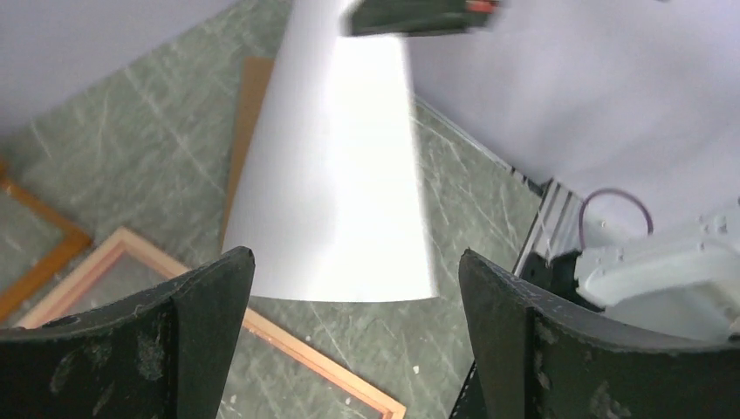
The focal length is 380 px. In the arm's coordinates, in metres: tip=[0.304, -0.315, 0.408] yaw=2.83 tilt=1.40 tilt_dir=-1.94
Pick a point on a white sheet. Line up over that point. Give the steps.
White sheet: at (327, 218)
Spot straight below the gripper: (271, 365)
Error right in the image ≈ 0.005 m
Error up in the image ≈ 0.063 m
Image right, in the arm's axes = (cos(yaw), sin(yaw)) = (cos(2.83), sin(2.83)) = (-0.952, 0.307)
Image up, in the arm's axes = (-sin(yaw), cos(yaw)) = (-0.307, -0.952)
Move = error right * image right + error up * image up = 0.005 * (-0.952, 0.307) + 0.063 * (-0.307, -0.952) = (-0.024, -0.058) m
New position = tip + move = (0.304, -0.315) + (-0.024, -0.058) = (0.280, -0.373) m
Distance to move = sqrt((-0.024)^2 + (-0.058)^2) = 0.063 m
Lined up before the move (within 0.02 m)? 0.063 >= 0.02, so no
